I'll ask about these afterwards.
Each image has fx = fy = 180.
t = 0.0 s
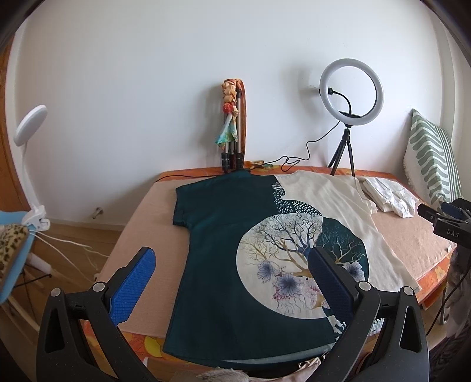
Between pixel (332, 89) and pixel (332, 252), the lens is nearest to pixel (332, 252).
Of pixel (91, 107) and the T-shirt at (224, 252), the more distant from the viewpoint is pixel (91, 107).
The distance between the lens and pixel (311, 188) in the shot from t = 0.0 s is 53.7 centimetres.
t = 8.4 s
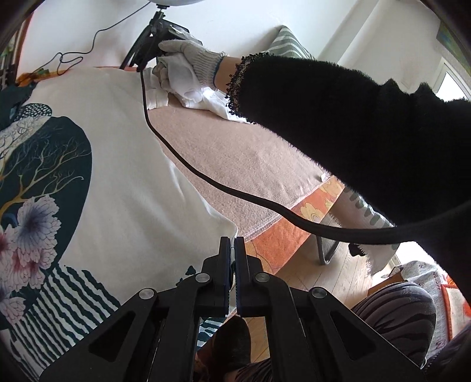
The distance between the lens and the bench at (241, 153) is 27.5 centimetres.
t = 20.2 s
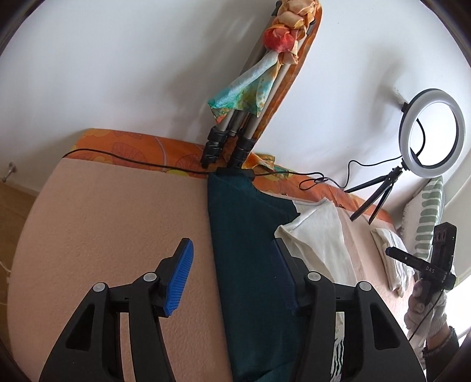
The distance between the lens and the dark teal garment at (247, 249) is 22.6 centimetres.
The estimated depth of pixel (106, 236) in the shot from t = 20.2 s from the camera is 17.2 centimetres.
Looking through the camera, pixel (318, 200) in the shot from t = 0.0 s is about 47.7 centimetres away.
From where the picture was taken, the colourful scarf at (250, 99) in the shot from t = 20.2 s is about 21.6 centimetres away.
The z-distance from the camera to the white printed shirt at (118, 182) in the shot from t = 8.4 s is 14.1 centimetres.
